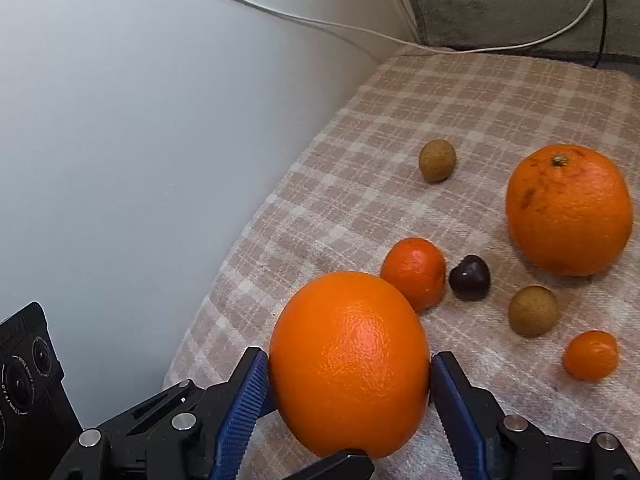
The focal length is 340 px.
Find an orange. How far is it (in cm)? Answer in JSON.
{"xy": [348, 353], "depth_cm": 10.2}
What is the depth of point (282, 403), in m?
0.111
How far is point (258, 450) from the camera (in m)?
0.203
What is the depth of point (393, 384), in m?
0.101
